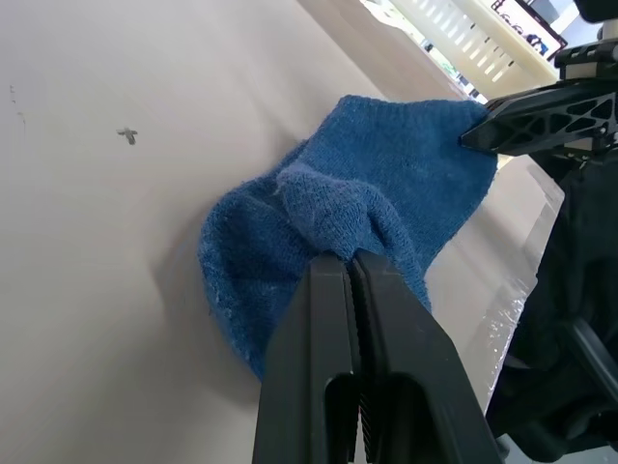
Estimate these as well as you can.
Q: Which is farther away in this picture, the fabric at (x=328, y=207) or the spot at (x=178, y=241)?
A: the spot at (x=178, y=241)
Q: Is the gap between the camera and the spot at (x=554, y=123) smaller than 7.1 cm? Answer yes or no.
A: no
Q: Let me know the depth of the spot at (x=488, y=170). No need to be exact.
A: 19 cm
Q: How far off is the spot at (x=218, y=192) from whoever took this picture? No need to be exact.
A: 16 cm
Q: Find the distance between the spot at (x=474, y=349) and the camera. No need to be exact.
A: 20 cm
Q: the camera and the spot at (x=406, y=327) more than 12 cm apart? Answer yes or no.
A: no
